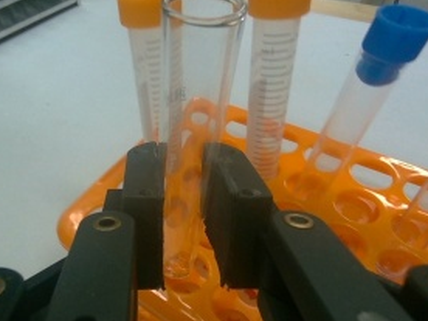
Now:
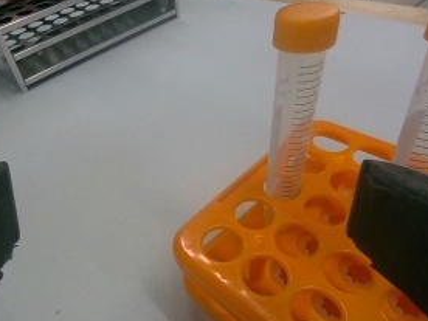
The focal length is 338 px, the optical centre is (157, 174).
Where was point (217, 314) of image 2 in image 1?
hidden
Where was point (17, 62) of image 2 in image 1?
out of view
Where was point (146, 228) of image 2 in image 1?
[45, 218]
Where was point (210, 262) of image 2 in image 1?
hidden
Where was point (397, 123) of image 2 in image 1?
hidden
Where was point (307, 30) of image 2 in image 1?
[144, 6]
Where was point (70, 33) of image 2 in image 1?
out of view
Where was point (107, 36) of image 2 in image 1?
[5, 25]
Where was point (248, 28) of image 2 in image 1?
hidden
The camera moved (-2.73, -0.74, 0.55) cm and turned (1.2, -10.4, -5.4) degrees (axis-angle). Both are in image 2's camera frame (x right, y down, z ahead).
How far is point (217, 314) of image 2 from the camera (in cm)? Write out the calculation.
Match in image 1: hidden, so can't triangulate
Depth ≈ 15.4 cm
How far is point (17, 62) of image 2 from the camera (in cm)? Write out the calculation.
Match in image 1: out of view, so can't triangulate
Depth ≈ 36.7 cm
